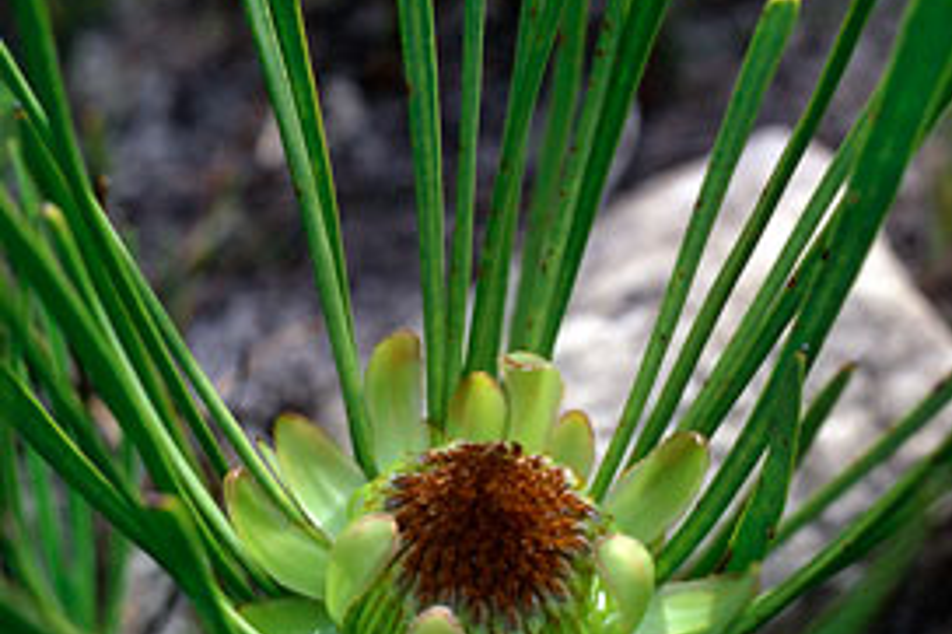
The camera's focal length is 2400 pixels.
Let me know the depth of the brown flower center seen at (488, 530).
A: 24.6 cm
B: 141.4 cm
C: 44.0 cm
D: 78.9 cm
=> A
The white rock seen at (859, 334) — depth?
A: 10.3 cm
B: 20.0 cm
C: 39.0 cm
D: 5.3 cm
=> C
From where this photo was taken, how far away is the protea flower head seen at (467, 572)?
A: 41.0 cm
B: 24.5 cm
C: 68.5 cm
D: 14.6 cm
=> B
The point at (512, 404) and the point at (99, 1): which is further from the camera?
A: the point at (512, 404)
B: the point at (99, 1)
=> B
What's the depth of the point at (474, 471) in this frame?
A: 47.5 cm
B: 90.6 cm
C: 24.9 cm
D: 13.1 cm
=> C
Estimate depth: the point at (449, 590).
A: 11.7 cm
B: 16.9 cm
C: 8.1 cm
D: 24.5 cm
=> D
